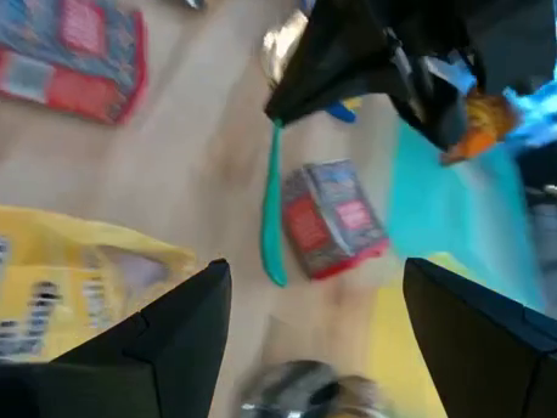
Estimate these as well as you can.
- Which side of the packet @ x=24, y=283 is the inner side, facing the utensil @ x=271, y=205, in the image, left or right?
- Right
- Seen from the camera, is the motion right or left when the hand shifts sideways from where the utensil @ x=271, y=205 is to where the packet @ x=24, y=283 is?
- Left
